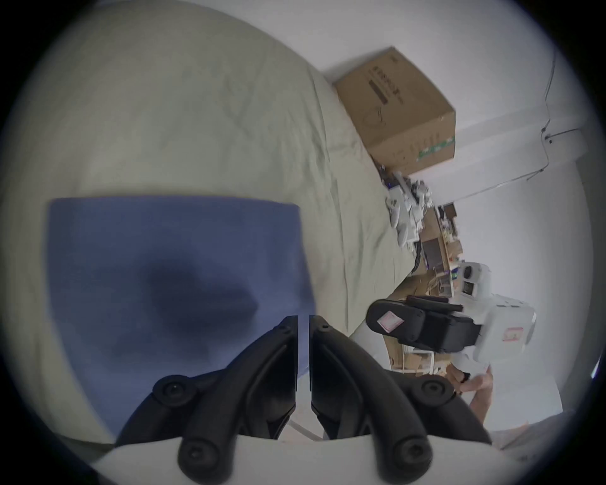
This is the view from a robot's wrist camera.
(1) Could you estimate how far the point at 323,93 is from the camera? Tell me briefly.
Solution: About 55.9 cm.
(2) What distance separates the point at 267,337 from the point at 323,93? Tell me briefly.
Solution: Straight line: 81.7 cm.
(3) Quick one: depth of the point at 238,145? Answer in a sentence.
Solution: I'd say 19.5 cm.
(4) Is the point at 267,337 further back in the scene than the point at 379,160?
Solution: No
(5) Estimate how far from the lens the point at 417,332 is. Tell me briefly.
Solution: Estimated at 13.5 cm.
